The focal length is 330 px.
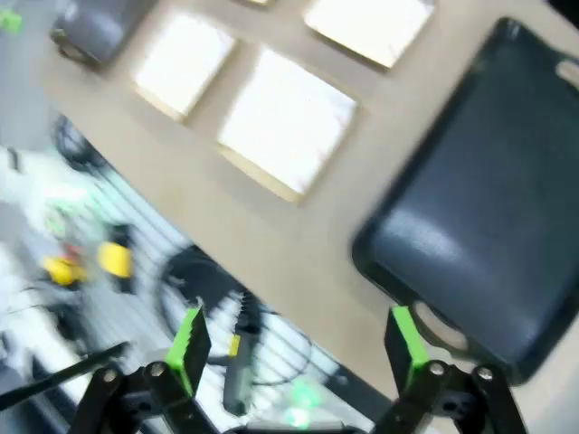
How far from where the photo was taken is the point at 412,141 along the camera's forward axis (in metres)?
0.362

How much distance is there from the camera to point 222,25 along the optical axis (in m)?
0.420

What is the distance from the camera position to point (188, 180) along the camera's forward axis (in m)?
0.436

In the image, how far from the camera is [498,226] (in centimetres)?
32.9

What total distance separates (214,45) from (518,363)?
23.47 inches

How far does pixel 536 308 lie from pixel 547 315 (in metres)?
0.021

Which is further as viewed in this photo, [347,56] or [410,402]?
[347,56]

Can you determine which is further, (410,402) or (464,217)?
(464,217)

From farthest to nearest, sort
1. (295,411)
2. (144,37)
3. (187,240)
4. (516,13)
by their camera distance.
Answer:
(187,240)
(295,411)
(144,37)
(516,13)

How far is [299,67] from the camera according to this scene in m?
0.394

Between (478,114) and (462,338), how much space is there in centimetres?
26.8

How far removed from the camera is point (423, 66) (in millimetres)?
355

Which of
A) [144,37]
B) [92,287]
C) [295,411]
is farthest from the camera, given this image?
[92,287]

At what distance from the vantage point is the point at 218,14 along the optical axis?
0.422 meters

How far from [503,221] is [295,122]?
281 mm

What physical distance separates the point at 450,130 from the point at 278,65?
235mm

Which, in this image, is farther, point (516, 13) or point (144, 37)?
point (144, 37)

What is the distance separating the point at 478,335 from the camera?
33.1cm

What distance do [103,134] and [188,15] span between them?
0.241m

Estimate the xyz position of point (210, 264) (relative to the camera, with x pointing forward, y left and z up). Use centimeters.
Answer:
(56.2, 14.0, -7.2)

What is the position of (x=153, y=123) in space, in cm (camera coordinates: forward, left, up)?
(45.1, 20.6, 15.2)

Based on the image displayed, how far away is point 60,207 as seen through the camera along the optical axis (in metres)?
0.631

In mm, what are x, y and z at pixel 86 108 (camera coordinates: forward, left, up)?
(492, 371, 211)
